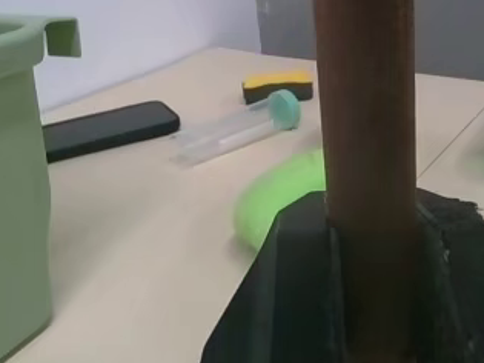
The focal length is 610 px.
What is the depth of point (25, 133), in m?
0.270
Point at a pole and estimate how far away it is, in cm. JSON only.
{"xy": [355, 16], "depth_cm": 7.0}
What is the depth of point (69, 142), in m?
0.505
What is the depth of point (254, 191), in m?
0.353
